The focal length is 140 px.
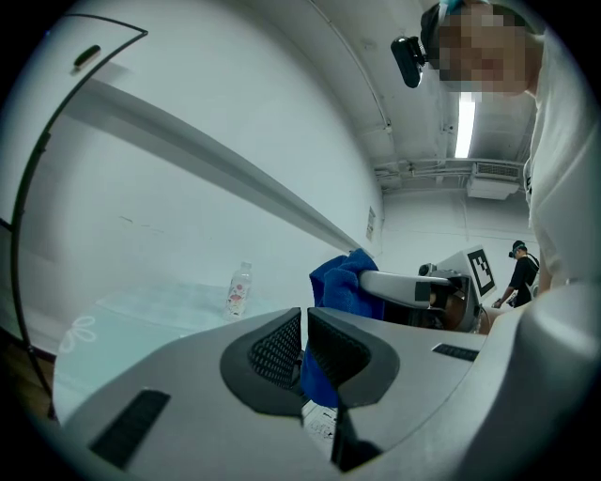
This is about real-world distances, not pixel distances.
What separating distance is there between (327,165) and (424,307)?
136.2 cm

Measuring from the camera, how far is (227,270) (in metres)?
0.80

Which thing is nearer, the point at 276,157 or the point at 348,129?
the point at 276,157

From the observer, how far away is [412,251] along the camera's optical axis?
2294mm

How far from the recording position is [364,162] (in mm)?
1990

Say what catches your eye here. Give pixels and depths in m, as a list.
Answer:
- cloth (341, 282): 0.119 m

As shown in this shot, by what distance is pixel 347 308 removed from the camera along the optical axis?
0.352ft

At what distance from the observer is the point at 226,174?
0.74m

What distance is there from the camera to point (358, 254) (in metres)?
0.15

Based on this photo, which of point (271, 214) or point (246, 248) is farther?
point (271, 214)

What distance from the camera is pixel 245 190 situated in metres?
0.84

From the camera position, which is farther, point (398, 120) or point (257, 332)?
point (398, 120)

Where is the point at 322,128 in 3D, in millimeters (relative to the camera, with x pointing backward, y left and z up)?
(-1145, -200, 1066)

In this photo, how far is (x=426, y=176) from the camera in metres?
2.03

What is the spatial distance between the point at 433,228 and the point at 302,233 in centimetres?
262.9

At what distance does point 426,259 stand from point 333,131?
2.59 m

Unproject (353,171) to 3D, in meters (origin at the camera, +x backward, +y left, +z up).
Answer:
(-1.679, -0.674, 0.886)

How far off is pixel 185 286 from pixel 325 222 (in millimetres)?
1215
